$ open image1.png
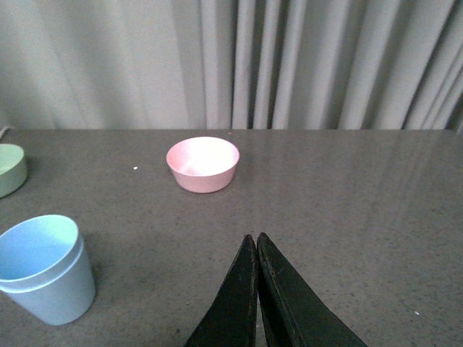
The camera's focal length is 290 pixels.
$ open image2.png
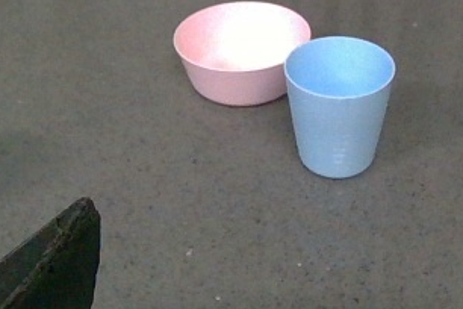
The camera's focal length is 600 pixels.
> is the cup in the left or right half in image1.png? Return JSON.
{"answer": "left"}
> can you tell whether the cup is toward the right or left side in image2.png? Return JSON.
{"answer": "right"}
